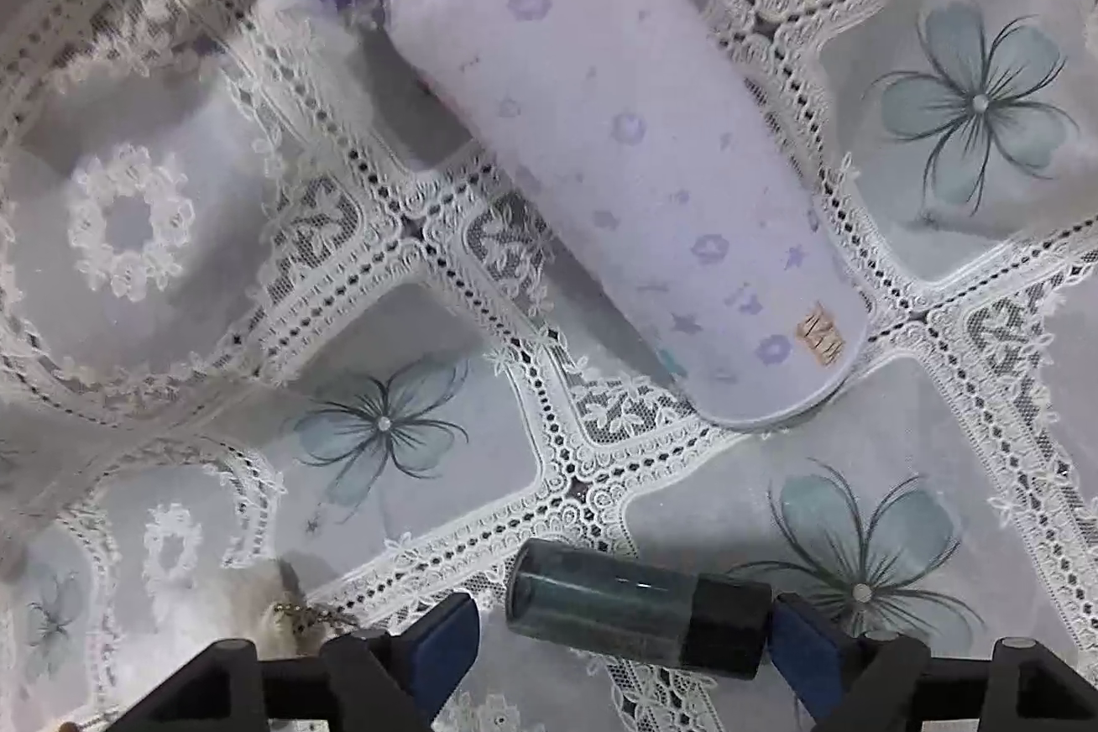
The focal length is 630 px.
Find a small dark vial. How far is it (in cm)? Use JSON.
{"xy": [639, 609], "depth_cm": 13.0}
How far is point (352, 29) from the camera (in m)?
0.123
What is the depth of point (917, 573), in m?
0.160
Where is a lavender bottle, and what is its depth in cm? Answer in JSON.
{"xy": [634, 183], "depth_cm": 12.8}
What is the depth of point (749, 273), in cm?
14.4
